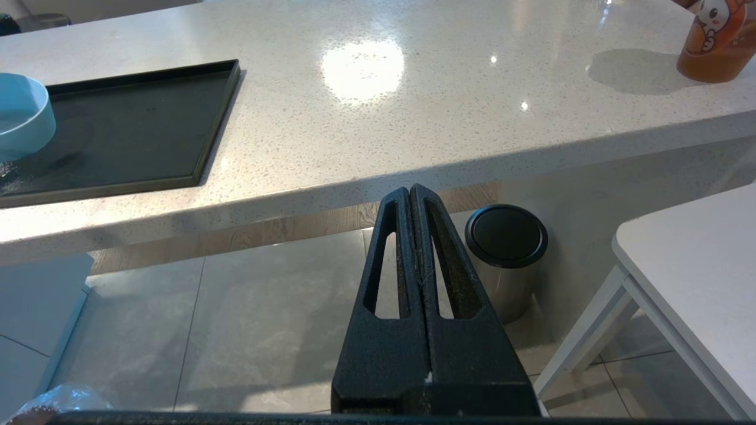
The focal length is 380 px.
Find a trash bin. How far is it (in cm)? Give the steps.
Location: (505, 232)
Opposite edges: (491, 205), (531, 295)
Size in the image = √((531 - 491)² + (295 - 205)²) = 98 px
True size ≈ 26.8 cm
Depth = focal length × true size / size in the image = 380 × 26.8 / 98 = 103.9 cm
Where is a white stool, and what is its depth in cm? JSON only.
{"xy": [683, 273], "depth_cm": 41.5}
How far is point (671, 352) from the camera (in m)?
1.019
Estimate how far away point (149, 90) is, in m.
0.545
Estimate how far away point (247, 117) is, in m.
0.480
